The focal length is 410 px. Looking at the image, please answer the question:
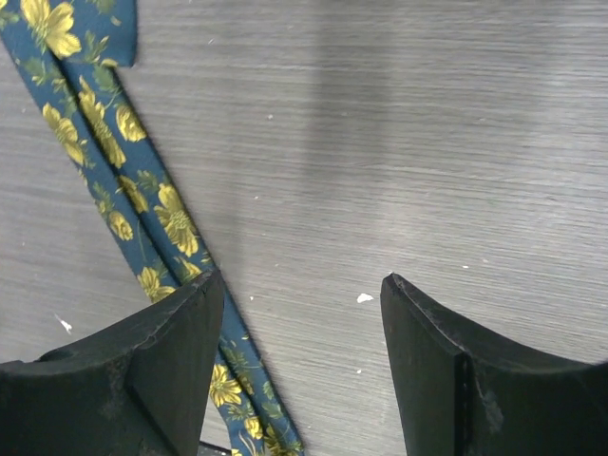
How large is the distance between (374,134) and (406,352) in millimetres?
149

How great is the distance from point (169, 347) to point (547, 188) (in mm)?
210

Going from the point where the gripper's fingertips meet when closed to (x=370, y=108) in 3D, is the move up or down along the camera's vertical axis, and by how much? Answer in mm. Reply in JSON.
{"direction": "up", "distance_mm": 86}

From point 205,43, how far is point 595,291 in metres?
0.267

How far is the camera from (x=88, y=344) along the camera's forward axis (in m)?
0.083

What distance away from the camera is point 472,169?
0.738ft

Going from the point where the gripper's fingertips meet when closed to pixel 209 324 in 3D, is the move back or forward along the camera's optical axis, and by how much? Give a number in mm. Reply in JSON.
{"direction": "back", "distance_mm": 21}

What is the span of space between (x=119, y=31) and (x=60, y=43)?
0.042m

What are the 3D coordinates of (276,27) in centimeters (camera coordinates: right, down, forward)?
(-1.5, -11.0, 22.6)

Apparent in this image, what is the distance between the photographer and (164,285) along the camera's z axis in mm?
305

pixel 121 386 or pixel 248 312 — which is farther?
pixel 248 312

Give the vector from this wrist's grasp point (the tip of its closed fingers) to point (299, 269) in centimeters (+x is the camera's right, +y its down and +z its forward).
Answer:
(-0.2, 0.8, 13.2)

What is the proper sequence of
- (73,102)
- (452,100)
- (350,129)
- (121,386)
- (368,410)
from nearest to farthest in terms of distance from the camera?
(121,386)
(452,100)
(350,129)
(73,102)
(368,410)

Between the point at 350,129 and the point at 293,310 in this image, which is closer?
the point at 350,129

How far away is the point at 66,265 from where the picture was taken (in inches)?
13.56

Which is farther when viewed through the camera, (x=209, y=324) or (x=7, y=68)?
(x=7, y=68)

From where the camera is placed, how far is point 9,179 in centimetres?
32.5

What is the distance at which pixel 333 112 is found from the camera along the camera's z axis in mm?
235

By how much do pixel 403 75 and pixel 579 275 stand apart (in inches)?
5.93

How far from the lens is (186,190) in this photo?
0.283m

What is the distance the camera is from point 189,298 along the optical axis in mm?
114

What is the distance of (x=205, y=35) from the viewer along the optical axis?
0.239m

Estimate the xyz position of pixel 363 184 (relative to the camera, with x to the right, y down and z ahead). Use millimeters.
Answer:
(36, -26, 246)

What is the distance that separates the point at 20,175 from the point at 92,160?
0.084 meters

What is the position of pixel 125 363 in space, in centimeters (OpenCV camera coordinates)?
(-3.1, 2.4, 7.1)

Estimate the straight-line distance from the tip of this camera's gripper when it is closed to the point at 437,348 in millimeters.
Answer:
70

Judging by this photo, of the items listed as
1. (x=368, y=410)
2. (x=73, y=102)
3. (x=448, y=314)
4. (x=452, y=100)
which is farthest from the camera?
(x=368, y=410)
